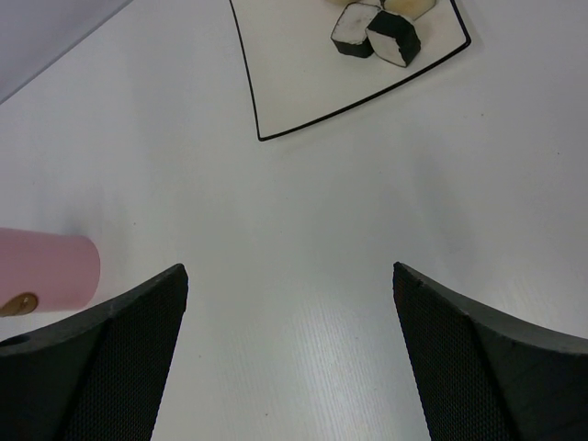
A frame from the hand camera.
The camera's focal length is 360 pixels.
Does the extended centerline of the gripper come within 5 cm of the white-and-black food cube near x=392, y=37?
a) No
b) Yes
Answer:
a
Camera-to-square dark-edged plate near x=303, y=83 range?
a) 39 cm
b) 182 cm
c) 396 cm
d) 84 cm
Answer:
a
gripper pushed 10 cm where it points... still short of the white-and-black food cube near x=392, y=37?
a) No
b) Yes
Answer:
b
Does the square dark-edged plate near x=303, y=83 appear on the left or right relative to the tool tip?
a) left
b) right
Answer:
b
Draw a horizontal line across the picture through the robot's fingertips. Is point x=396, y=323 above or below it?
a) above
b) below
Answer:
b
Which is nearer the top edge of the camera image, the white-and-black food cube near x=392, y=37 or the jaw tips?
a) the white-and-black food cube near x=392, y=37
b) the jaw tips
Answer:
a
